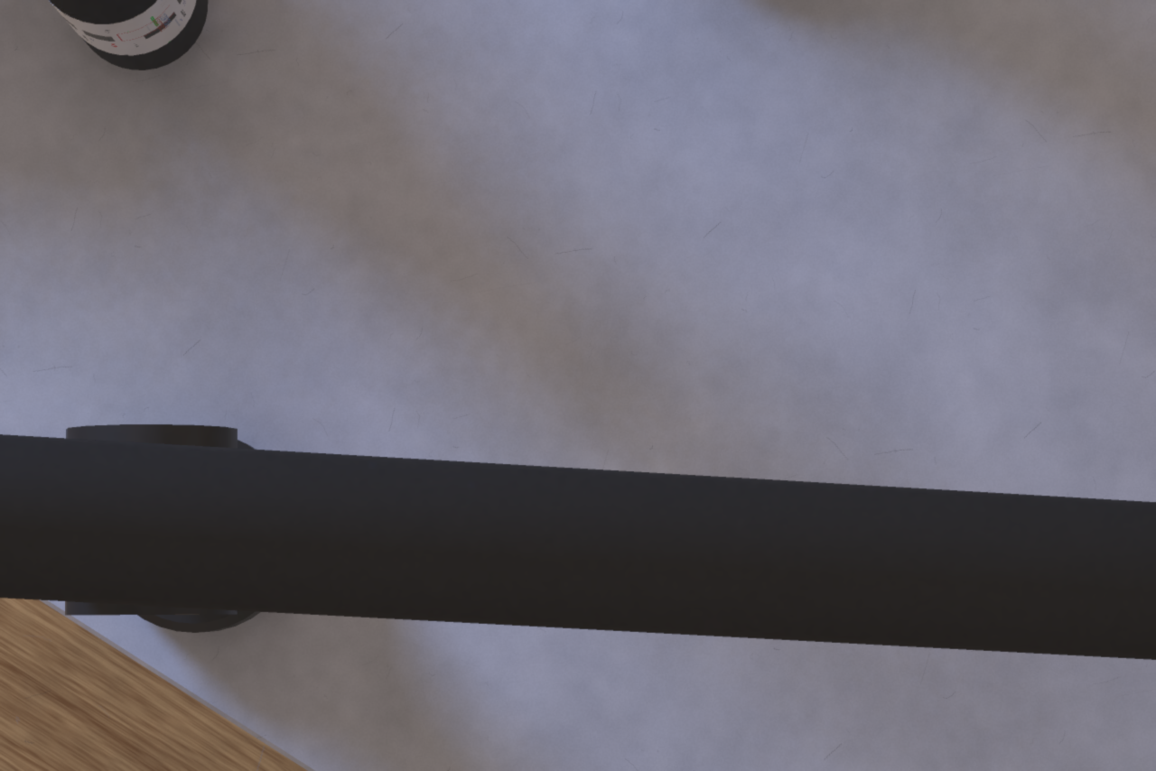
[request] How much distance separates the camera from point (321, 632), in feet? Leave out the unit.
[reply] 5
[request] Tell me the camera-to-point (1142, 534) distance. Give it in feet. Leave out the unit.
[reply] 3
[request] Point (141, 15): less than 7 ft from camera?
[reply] yes
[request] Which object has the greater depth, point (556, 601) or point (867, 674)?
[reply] point (867, 674)
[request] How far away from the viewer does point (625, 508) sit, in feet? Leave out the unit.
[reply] 3
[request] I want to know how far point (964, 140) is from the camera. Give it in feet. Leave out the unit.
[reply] 5
